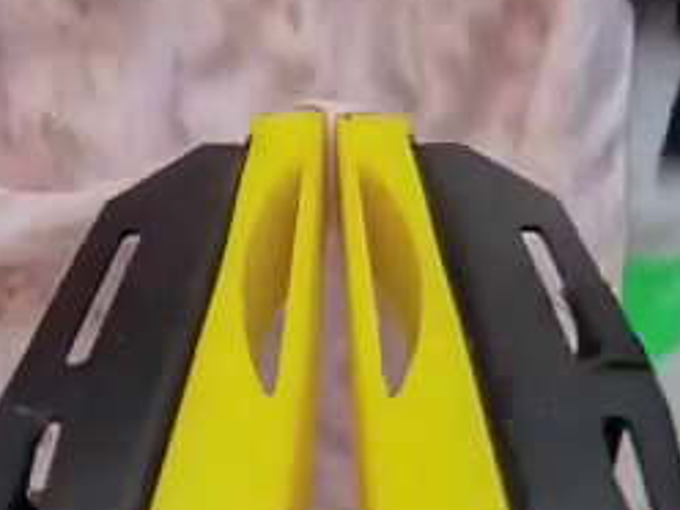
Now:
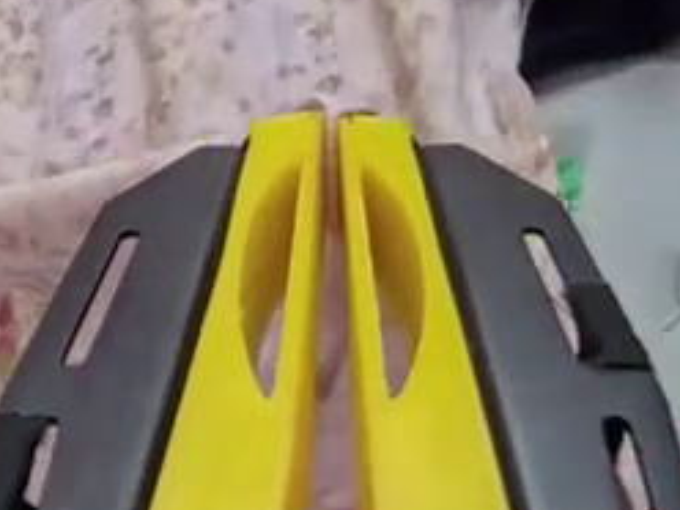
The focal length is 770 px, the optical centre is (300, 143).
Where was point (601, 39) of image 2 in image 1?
out of view
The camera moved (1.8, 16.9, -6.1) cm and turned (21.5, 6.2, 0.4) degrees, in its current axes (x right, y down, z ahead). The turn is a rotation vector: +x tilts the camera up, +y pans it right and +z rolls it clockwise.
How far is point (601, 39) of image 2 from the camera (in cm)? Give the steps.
In image 1: out of view, so can't triangulate
Depth ≈ 38.4 cm
